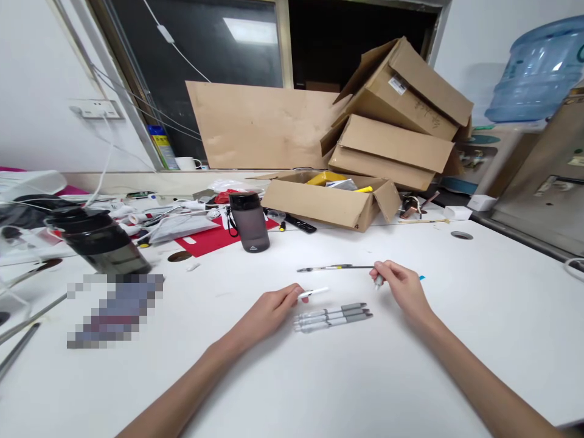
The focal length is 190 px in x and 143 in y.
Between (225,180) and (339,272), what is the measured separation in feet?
2.81

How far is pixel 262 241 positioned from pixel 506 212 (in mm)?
893

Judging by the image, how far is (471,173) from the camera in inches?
31.64

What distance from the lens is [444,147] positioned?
656 mm

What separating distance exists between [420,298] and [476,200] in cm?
77.9

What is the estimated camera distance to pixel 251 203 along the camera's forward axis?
0.51m

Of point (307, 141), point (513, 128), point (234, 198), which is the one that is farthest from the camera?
point (307, 141)

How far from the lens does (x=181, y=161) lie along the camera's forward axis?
119.1 centimetres

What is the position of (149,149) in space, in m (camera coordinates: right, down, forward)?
(-0.703, -0.467, 1.133)

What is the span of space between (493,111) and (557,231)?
765 millimetres

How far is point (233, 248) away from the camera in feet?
2.04

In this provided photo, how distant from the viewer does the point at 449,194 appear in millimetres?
892

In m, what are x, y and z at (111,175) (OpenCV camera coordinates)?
(-1.148, -0.374, 1.511)

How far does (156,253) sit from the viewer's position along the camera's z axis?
0.64 meters

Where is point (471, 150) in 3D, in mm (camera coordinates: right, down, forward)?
(879, -450, 775)

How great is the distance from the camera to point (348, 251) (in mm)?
547

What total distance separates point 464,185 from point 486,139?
287 millimetres

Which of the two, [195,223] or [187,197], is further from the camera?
[187,197]

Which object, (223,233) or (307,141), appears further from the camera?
(307,141)

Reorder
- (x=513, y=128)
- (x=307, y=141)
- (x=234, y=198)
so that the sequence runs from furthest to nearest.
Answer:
(x=307, y=141), (x=513, y=128), (x=234, y=198)

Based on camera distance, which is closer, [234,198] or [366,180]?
[234,198]

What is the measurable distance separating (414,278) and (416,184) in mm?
655

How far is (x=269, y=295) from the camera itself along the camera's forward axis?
13.42 inches
